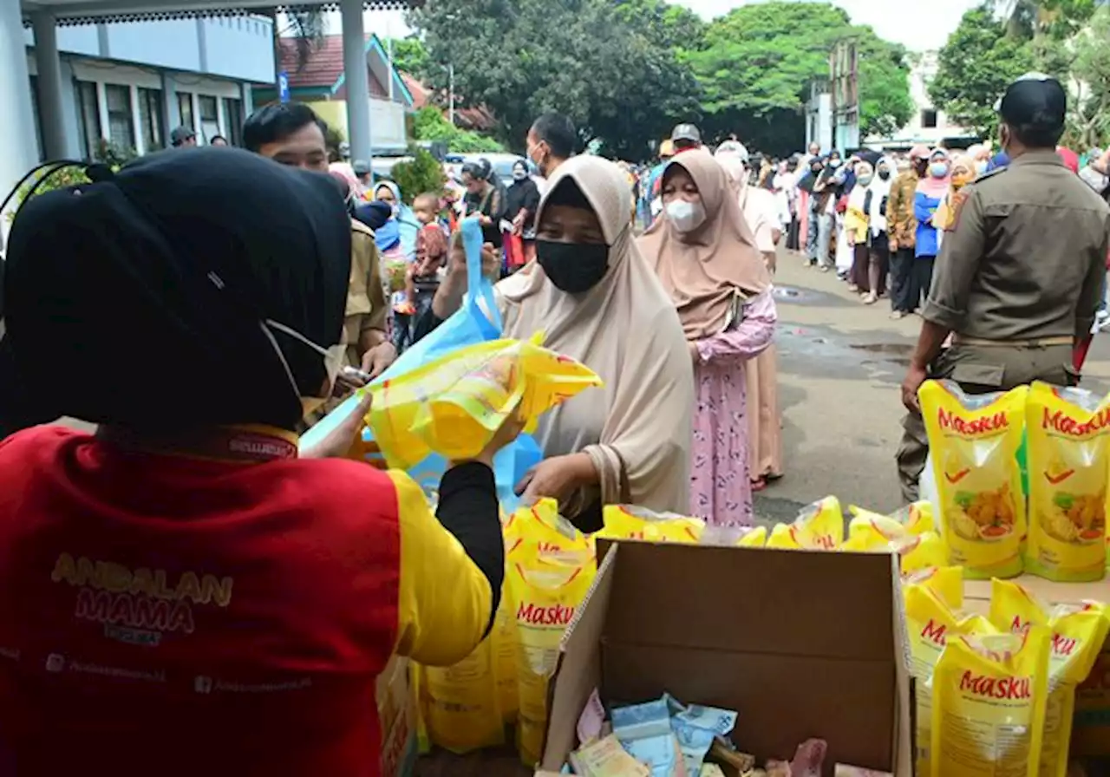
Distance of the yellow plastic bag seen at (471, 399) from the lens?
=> 6.8 ft
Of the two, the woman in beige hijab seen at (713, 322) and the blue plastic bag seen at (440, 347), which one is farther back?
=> the woman in beige hijab
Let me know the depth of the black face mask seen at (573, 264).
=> 10.0 ft
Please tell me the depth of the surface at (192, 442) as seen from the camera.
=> 5.9 ft
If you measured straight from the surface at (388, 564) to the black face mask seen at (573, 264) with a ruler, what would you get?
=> 4.4 ft
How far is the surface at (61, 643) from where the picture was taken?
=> 5.8 ft
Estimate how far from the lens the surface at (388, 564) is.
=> 5.9 ft
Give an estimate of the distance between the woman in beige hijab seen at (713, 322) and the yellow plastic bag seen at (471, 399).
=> 8.3 ft
